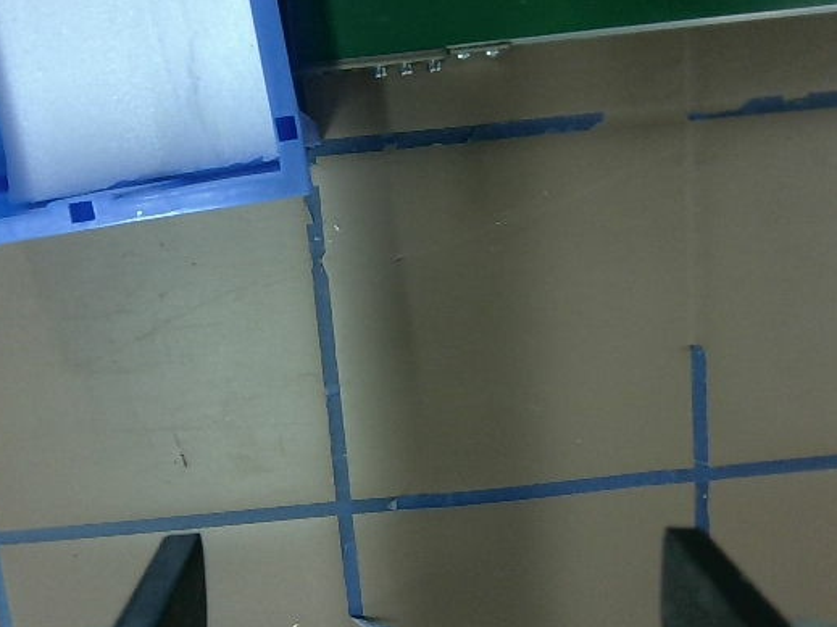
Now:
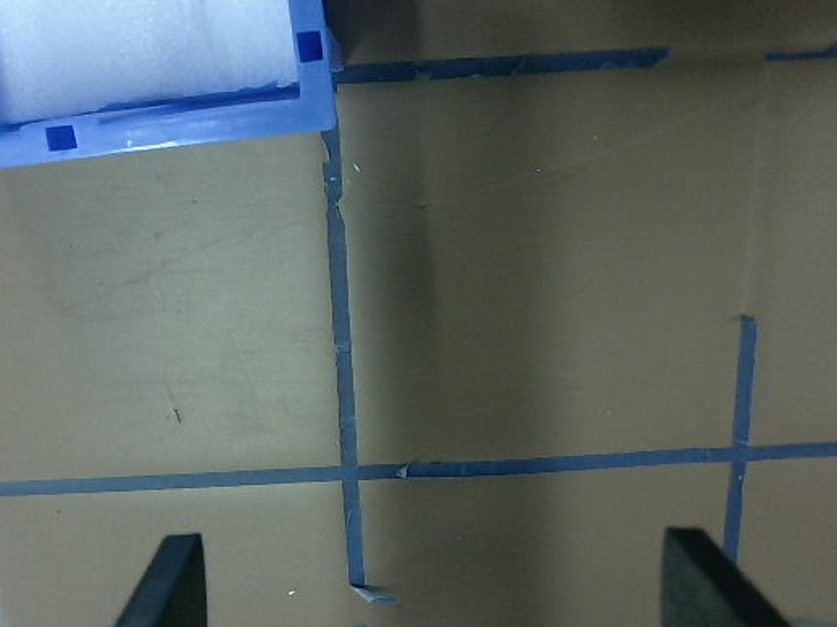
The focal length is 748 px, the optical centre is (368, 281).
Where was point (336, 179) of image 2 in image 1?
[319, 239]
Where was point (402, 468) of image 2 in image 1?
[392, 501]
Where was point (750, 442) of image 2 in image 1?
[710, 462]
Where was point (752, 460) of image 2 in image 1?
[713, 479]
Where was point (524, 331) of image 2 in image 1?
[495, 367]
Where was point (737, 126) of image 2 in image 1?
[670, 177]
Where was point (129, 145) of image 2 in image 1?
[139, 215]
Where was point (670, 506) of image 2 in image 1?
[643, 526]
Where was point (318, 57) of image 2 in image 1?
[293, 136]
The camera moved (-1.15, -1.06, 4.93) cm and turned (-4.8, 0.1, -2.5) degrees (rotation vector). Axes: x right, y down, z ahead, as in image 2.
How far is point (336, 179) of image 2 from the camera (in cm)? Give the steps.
In image 1: (319, 239)
Lens distortion: small
With the camera's turn undone = (319, 239) rotated by (4.8, -0.1, 2.5) degrees = (321, 174)
Shift in x = 321 − 336 = -15 px
Pixels from centre = 321 − 368 = -47 px
Depth = (focal length × move right − pixels from centre × move ahead) / shift = (748 × (-1.15) − (-47) × 4.93) / (-15) = (-860.2 − (-231.71)) / (-15) = -628.49 / (-15) = 41.9 cm
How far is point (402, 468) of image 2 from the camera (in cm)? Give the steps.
In image 1: (392, 501)
Lens distortion: small
With the camera's turn undone = (392, 501) rotated by (4.8, -0.1, 2.5) degrees = (382, 435)
Shift in y = 435 − 468 = -33 px
Pixels from centre = 435 − 281 = 154 px
Depth = (focal length × move down − pixels from centre × move ahead) / shift = (748 × (-1.06) − 154 × 4.93) / (-33) = (-792.88 − 759.22) / (-33) = -1552.1 / (-33) = 47.0 cm
